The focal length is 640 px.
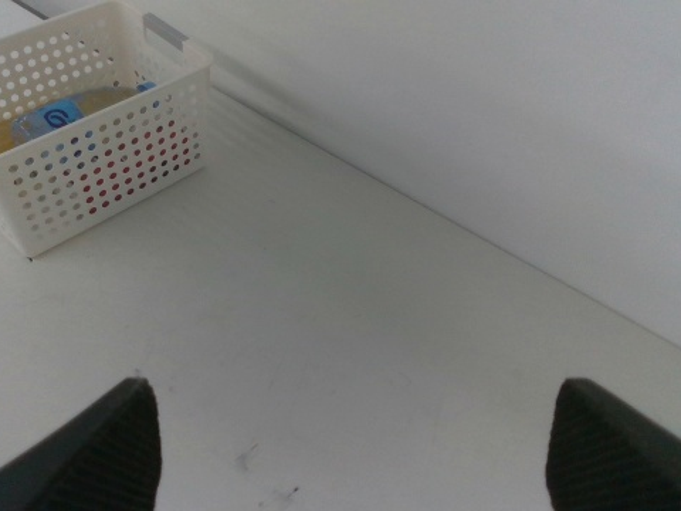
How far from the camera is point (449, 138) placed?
685 mm

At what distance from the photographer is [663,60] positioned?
51.2 centimetres

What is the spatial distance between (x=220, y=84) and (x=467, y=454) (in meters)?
0.58

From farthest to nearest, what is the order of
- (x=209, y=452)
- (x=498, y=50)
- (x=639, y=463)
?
(x=498, y=50) → (x=209, y=452) → (x=639, y=463)

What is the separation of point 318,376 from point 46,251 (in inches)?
12.37

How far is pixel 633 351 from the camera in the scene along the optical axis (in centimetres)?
65.2

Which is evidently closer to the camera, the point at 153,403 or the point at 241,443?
the point at 153,403

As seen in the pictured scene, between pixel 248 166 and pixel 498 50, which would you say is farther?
pixel 248 166

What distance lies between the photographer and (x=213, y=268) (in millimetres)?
667

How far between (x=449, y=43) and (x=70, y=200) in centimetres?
40.0

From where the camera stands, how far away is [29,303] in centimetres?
61.0

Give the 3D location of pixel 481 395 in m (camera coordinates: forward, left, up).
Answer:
(0.597, -0.130, -0.129)

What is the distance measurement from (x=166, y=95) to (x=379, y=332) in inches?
12.63

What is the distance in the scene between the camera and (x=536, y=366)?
62.6 centimetres

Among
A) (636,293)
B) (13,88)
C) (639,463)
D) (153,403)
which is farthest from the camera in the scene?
(13,88)

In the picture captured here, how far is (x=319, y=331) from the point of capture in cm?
62.7

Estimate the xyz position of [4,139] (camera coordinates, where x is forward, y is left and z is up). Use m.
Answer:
(0.708, 0.377, 0.130)

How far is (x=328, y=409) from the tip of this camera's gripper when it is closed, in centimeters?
46.1

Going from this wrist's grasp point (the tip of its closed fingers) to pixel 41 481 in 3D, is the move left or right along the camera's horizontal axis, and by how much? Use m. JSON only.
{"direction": "left", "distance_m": 0.039}

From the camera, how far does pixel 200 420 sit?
1.794 ft

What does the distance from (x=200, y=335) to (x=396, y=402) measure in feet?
0.64

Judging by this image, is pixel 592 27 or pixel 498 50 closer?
pixel 592 27

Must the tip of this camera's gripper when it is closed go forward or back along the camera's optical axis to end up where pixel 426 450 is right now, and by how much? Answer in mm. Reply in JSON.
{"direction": "forward", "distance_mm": 434}

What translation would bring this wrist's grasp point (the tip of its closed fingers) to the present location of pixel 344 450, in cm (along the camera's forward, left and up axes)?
(42.5, -0.1, -13.3)

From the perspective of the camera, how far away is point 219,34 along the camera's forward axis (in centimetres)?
81.8

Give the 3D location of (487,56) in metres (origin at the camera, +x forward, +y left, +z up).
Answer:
(0.603, -0.135, 0.184)

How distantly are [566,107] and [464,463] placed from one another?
32.5 cm
